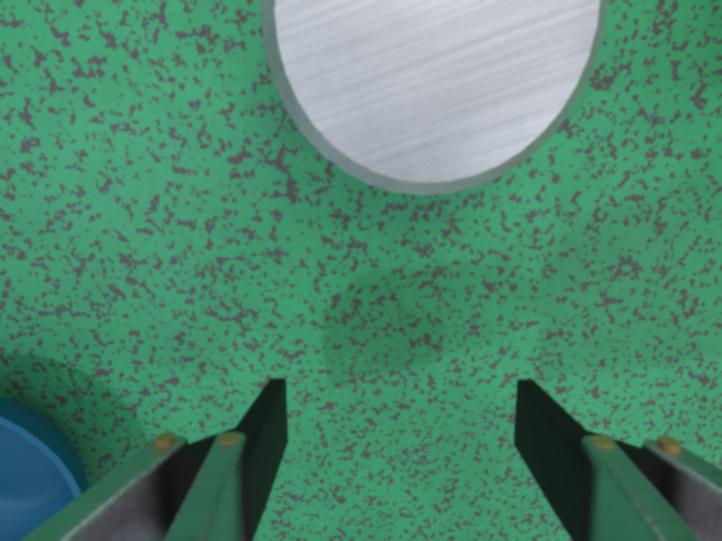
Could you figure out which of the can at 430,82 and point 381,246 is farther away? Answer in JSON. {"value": "point 381,246"}
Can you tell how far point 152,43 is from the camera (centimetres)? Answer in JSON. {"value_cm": 13.4}
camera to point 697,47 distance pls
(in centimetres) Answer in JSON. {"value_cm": 13.9}
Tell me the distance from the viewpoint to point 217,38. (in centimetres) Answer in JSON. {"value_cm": 13.4}
